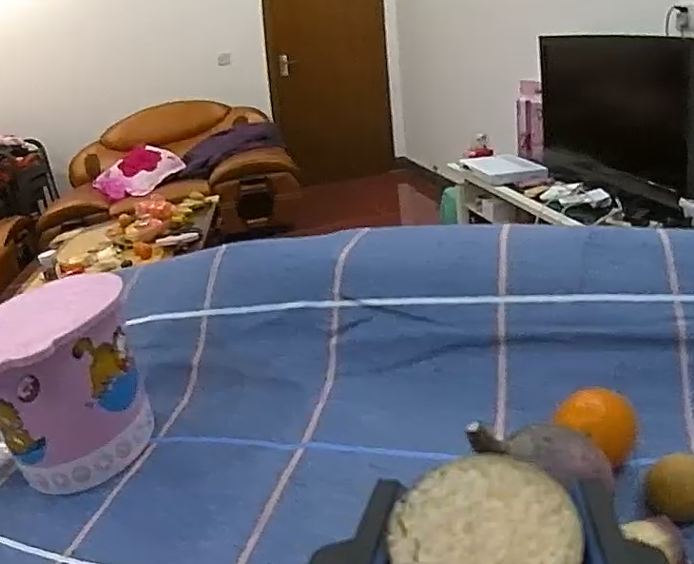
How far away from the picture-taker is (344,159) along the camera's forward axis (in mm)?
4476

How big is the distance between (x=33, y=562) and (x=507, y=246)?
29.1 centimetres

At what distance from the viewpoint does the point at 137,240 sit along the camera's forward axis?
74.73 inches

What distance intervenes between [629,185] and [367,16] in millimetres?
3192

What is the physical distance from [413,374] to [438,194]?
140.28 inches

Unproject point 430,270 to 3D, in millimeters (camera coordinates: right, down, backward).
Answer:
(45, -6, -314)

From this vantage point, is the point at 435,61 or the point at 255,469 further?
the point at 435,61

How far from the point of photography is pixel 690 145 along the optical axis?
4.339ft

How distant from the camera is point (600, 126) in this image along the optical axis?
5.582ft

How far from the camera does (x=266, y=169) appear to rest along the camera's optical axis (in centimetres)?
325.8

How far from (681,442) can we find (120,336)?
27.5cm

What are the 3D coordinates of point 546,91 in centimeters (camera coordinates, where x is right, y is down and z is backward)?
(69.4, -71.5, -196.9)

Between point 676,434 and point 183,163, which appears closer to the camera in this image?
point 676,434

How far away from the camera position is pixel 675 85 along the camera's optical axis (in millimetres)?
1314

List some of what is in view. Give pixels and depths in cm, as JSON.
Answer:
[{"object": "cut fruit slice", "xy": [486, 553], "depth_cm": 8.7}, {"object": "pink lidded mug", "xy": [58, 400], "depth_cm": 24.8}]

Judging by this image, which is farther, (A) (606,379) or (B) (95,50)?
(B) (95,50)

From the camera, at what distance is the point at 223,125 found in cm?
376.4

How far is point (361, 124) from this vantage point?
440.7cm
